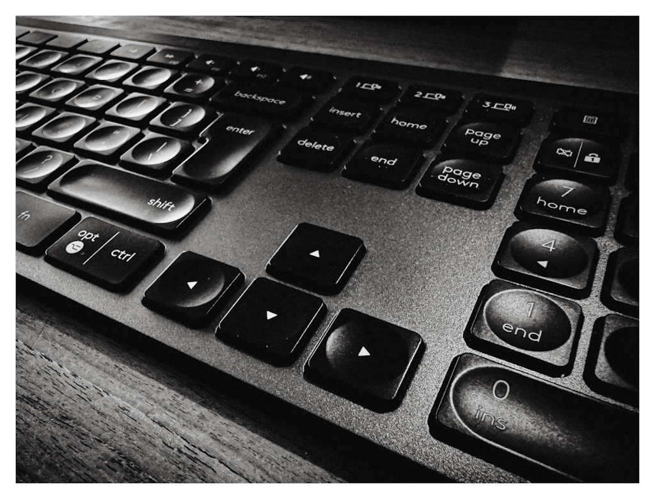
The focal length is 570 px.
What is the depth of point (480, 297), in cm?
9.1
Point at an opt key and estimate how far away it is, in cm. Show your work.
Pixel: (104, 253)
Edge pixels: (48, 248), (159, 257)
Span in the image = sqrt((159 - 48)**2 + (257 - 248)**2) = 111 px
Physical span ~ 2.1 cm
Depth = focal length * physical span / span in the image = 570 * 2.1 / 111 = 10.8 cm
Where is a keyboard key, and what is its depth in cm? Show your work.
Pixel: (536, 424)
Edge pixels: (441, 395), (638, 458)
Span in the image = sqrt((638 - 441)**2 + (458 - 395)**2) = 207 px
Physical span ~ 2.8 cm
Depth = focal length * physical span / span in the image = 570 * 2.8 / 207 = 7.7 cm
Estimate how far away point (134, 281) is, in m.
0.10
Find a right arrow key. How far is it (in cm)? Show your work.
Pixel: (364, 359)
Edge pixels: (311, 354), (414, 366)
Span in the image = sqrt((414 - 311)**2 + (366 - 354)**2) = 104 px
Physical span ~ 1.5 cm
Depth = focal length * physical span / span in the image = 570 * 1.5 / 104 = 8.2 cm
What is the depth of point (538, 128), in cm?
12.1
